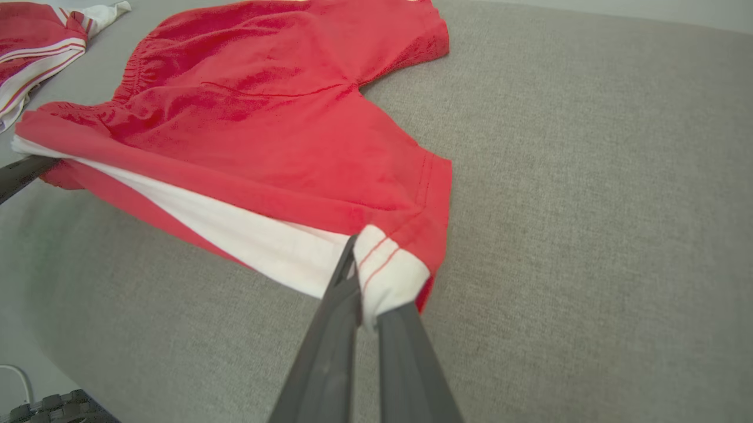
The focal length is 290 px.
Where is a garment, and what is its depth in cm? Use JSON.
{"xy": [239, 147], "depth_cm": 23.4}
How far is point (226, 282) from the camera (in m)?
0.199
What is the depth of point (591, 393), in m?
0.142
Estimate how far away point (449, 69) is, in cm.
24.7
